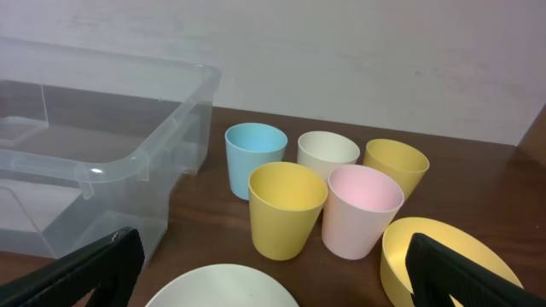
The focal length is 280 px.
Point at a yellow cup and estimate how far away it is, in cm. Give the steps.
Position in the image: (287, 187)
Edge pixels: (287, 162), (287, 258)
Size in pixels = 258 - 162 = 96 px
Real size: about 9.7 cm
Distance = focal length * real size / size in pixels = 280 * 9.7 / 96 = 28.3 cm
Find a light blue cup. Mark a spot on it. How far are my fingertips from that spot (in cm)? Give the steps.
Where the fingertips would meet: pixel (269, 254), depth: about 9.5 cm
Light blue cup: pixel (257, 141), depth: about 36.7 cm
Forward = object depth - fingertip depth = 36.7 - 9.5 = 27.2 cm
Right of the fingertips: about -1.7 cm
Down from the fingertips: about -5.0 cm
Distance = sqrt(forward^2 + right^2 + down^2) = sqrt(27.2^2 + (-1.7)^2 + (-5.0)^2) = 27.7 cm
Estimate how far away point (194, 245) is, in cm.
29.2
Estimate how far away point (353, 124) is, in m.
0.612
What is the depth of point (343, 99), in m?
0.583
